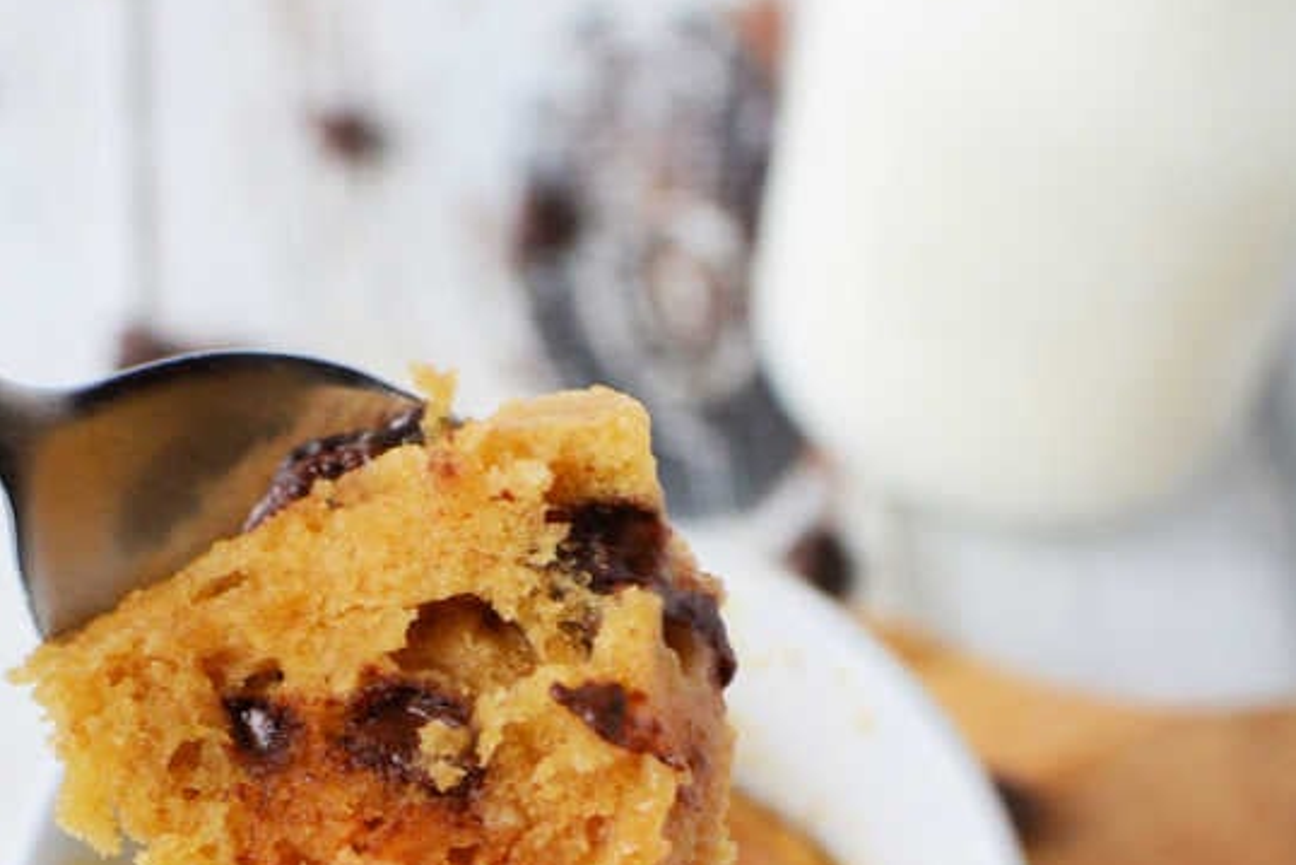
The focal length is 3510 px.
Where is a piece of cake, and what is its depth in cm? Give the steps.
Pixel: (434, 716)
Opposite edges: (39, 649), (728, 765)
Size in the image = √((728 - 39)² + (765 - 649)²) = 699 px
Physical size ≈ 4.9 cm
Distance = focal length · physical size / size in the image = 3510 · 4.9 / 699 = 24.6 cm
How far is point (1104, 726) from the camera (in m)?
0.39
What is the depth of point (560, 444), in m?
0.24
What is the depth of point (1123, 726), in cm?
38.5
